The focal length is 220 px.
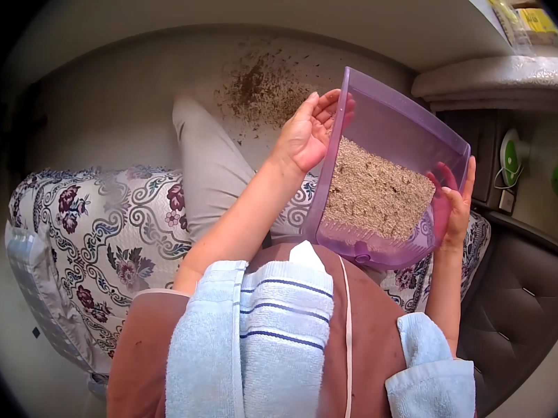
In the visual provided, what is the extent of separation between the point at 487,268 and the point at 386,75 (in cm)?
104.0

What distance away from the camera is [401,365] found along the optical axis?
0.452 feet

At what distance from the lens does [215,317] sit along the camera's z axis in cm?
15.4

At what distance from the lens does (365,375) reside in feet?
0.426

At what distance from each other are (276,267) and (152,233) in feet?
1.284

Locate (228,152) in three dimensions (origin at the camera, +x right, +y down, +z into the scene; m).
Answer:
(-0.108, -0.120, 0.437)

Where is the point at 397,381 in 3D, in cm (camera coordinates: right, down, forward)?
(9.9, 14.5, 11.6)

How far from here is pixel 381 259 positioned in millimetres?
328

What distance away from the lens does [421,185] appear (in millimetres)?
303

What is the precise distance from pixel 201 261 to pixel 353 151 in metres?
0.255

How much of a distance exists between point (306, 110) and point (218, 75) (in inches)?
26.91

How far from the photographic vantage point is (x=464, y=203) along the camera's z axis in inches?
9.91

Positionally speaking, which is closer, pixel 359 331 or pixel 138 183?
pixel 359 331

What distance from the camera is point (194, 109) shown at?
48.3 cm

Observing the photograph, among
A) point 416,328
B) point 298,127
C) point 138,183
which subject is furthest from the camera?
point 138,183

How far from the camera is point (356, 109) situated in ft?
0.871

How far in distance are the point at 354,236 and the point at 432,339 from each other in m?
0.210

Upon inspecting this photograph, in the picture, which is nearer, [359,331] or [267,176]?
[359,331]

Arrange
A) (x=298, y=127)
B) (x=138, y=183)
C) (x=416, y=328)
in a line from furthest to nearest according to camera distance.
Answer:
1. (x=138, y=183)
2. (x=298, y=127)
3. (x=416, y=328)

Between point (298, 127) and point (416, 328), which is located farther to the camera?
point (298, 127)

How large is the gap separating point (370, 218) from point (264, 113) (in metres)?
0.666

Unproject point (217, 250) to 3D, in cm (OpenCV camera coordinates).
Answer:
(-7.6, 5.1, 25.5)

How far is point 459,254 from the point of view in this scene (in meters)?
0.256
